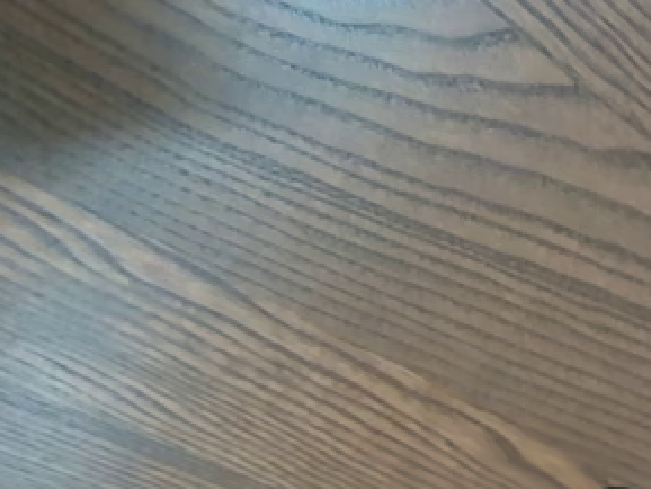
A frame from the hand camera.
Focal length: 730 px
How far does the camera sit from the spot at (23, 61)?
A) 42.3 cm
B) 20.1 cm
B
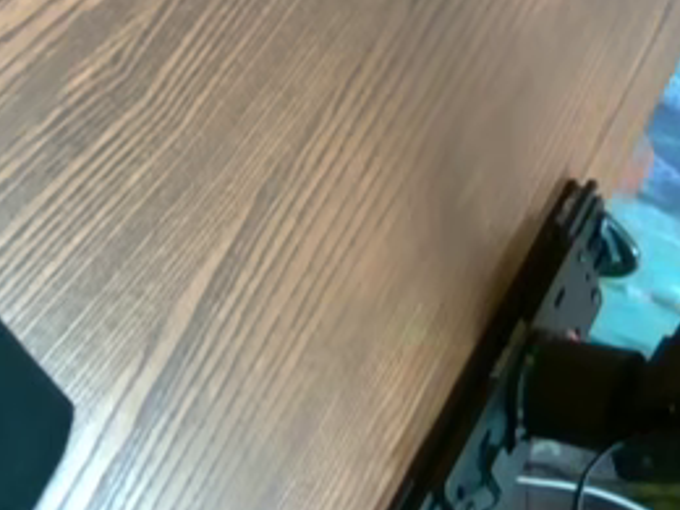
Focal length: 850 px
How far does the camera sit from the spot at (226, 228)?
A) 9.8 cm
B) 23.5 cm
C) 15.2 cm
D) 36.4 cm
D
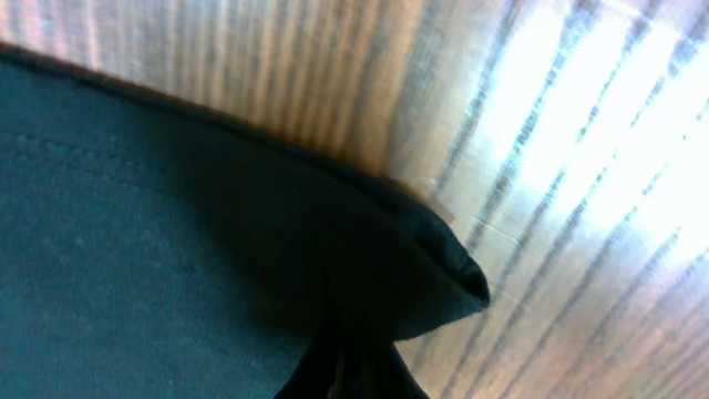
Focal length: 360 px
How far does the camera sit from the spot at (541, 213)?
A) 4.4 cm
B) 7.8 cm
B
